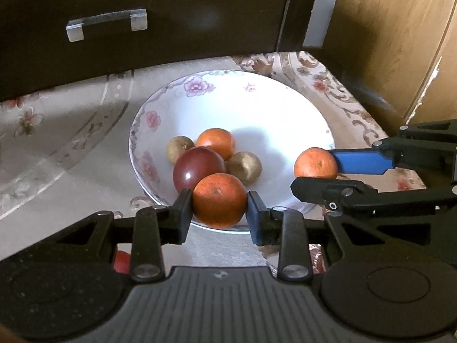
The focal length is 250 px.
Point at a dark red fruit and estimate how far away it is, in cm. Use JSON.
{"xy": [196, 166], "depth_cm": 16.6}
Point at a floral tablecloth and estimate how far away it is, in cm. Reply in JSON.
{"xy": [48, 139], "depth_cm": 21.5}
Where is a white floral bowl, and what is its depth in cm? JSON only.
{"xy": [280, 112], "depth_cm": 24.6}
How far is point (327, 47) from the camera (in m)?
0.80
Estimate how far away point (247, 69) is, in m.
0.31
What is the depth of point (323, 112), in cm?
27.5
